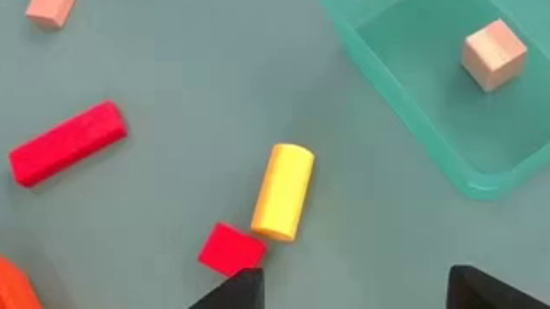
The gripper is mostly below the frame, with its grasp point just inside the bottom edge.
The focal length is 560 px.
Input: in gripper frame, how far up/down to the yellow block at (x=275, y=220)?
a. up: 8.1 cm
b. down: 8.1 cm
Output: b
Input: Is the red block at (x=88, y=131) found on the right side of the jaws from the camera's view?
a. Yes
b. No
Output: b
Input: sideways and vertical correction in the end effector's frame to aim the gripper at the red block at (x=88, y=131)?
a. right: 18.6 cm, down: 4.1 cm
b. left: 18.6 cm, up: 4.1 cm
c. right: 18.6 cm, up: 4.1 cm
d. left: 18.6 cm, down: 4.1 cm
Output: d
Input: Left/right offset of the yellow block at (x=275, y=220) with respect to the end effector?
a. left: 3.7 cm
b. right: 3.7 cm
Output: a
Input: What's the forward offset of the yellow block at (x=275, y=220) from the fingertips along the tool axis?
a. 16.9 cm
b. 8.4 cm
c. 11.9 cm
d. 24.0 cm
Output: d
